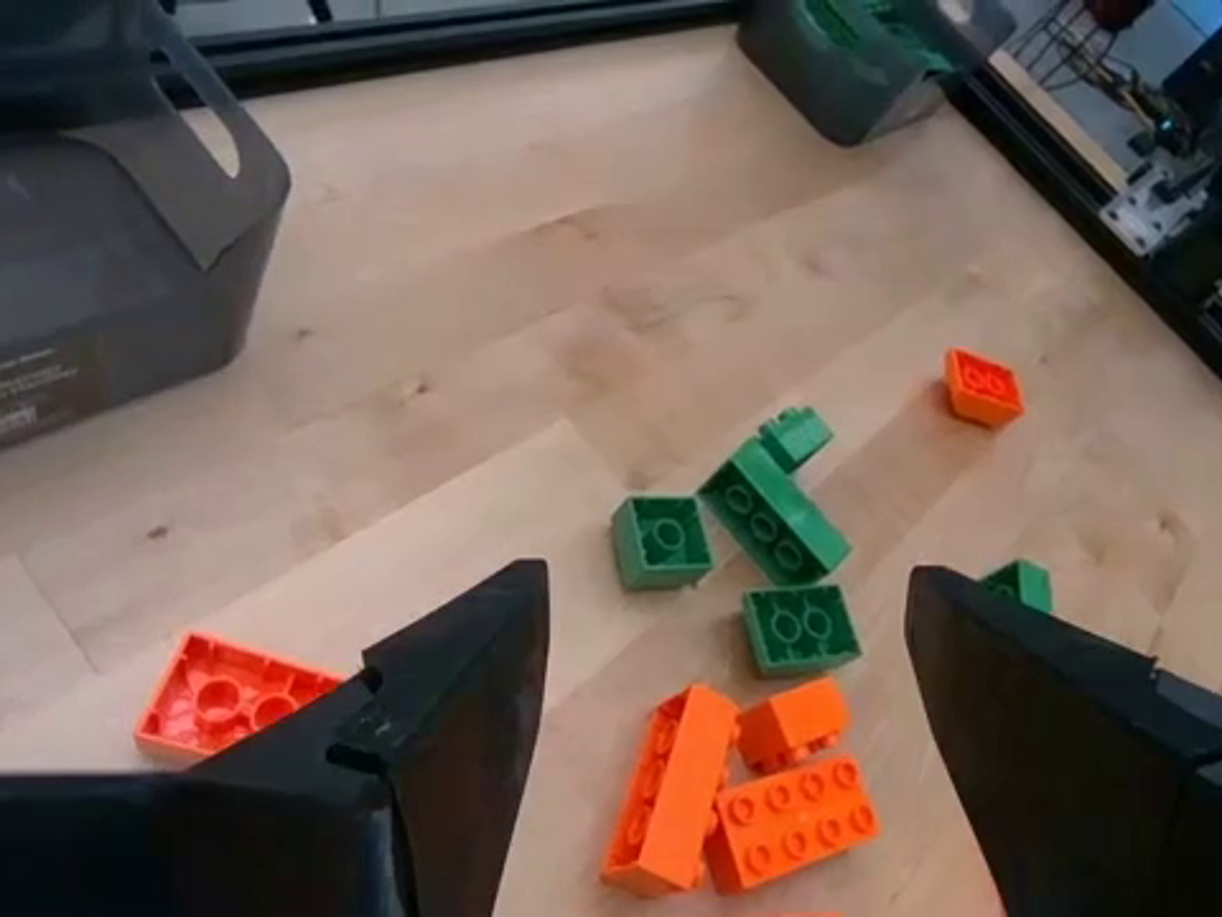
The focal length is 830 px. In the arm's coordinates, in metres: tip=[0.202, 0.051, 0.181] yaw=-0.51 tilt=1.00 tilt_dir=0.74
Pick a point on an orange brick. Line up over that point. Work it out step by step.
Orange brick: at (798, 722)
Going straight down, the gripper lands at: (407, 833)
Gap right in the image ≈ 0.127 m
Gap up in the image ≈ 0.043 m
Image right, in the arm's axes = (cos(yaw), sin(yaw)) = (cos(-0.51), sin(-0.51)) = (0.873, -0.488)
Image up, in the arm's axes = (-sin(yaw), cos(yaw)) = (0.488, 0.873)
Move = gap right × image right + gap up × image up = 0.127 × (0.873, -0.488) + 0.043 × (0.488, 0.873) = (0.132, -0.024) m
New position = tip + move = (0.202, 0.051) + (0.132, -0.024) = (0.334, 0.027) m
Distance to move = √(0.132² + (-0.024)²) = 0.134 m
Lined up before the move (within 0.02 m)? 0.134 ≥ 0.02, so no
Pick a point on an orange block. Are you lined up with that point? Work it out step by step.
Orange block: at (798, 816)
Going straight down, the gripper lands at: (407, 833)
Gap right in the image ≈ 0.133 m
Gap up in the image ≈ 0.012 m
Image right, in the arm's axes = (cos(yaw), sin(yaw)) = (cos(-0.51), sin(-0.51)) = (0.873, -0.488)
Image up, in the arm's axes = (-sin(yaw), cos(yaw)) = (0.488, 0.873)
Move = gap right × image right + gap up × image up = 0.133 × (0.873, -0.488) + 0.012 × (0.488, 0.873) = (0.122, -0.054) m
New position = tip + move = (0.202, 0.051) + (0.122, -0.054) = (0.324, -0.003) m
Distance to move = √(0.122² + (-0.054)²) = 0.133 m
Lined up (within 0.02 m)? 0.133 ≥ 0.02, so no
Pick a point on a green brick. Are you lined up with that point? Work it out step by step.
Green brick: at (798, 620)
Going straight down, the gripper lands at: (407, 833)
Gap right in the image ≈ 0.142 m
Gap up in the image ≈ 0.090 m
Image right, in the arm's axes = (cos(yaw), sin(yaw)) = (cos(-0.51), sin(-0.51)) = (0.873, -0.488)
Image up, in the arm's axes = (-sin(yaw), cos(yaw)) = (0.488, 0.873)
Move = gap right × image right + gap up × image up = 0.142 × (0.873, -0.488) + 0.090 × (0.488, 0.873) = (0.168, 0.009) m
New position = tip + move = (0.202, 0.051) + (0.168, 0.009) = (0.370, 0.060) m
Distance to move = √(0.168² + 0.009²) = 0.168 m
Lined up (within 0.02 m)? 0.168 ≥ 0.02, so no
